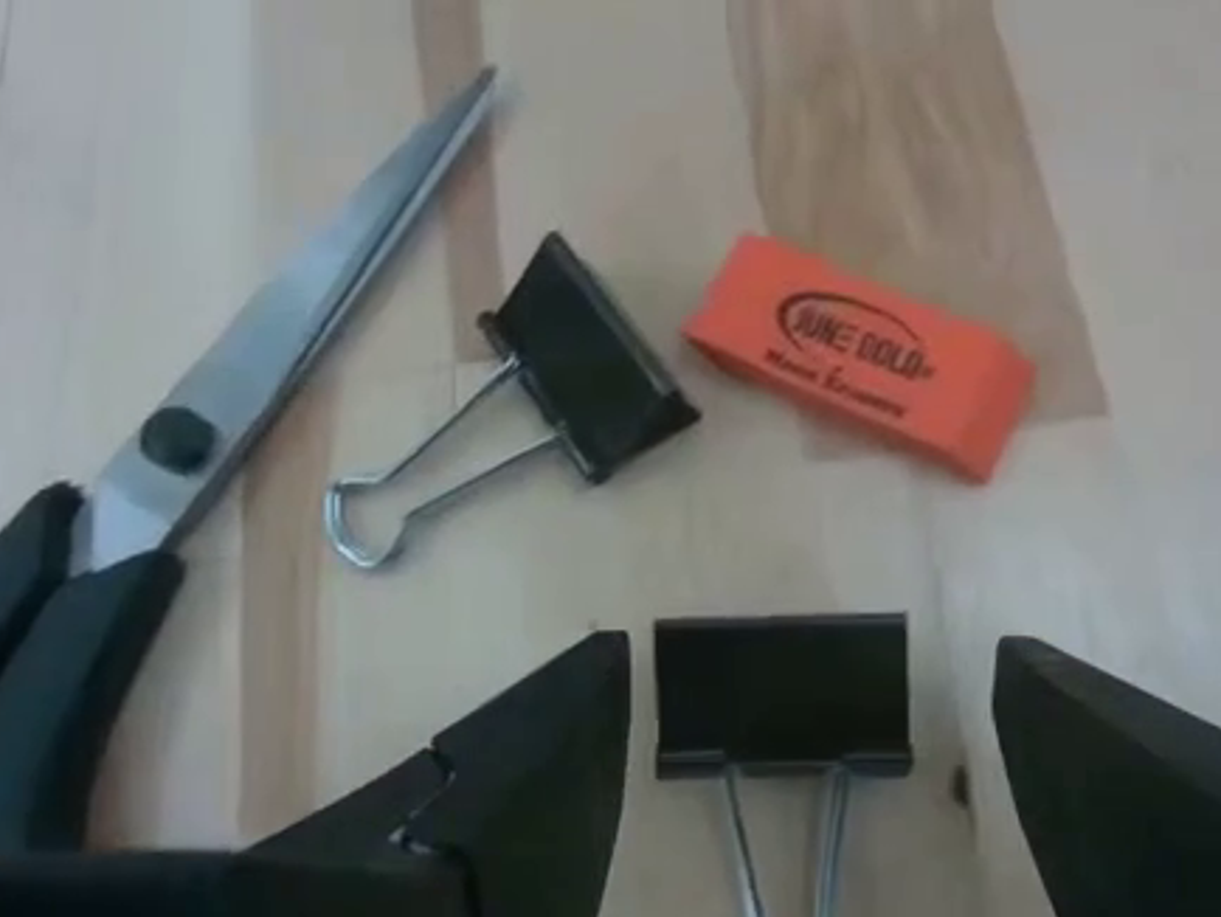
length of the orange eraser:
2 in
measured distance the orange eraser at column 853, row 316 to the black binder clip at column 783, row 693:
2 in
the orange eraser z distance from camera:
5 in
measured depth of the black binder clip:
5 in
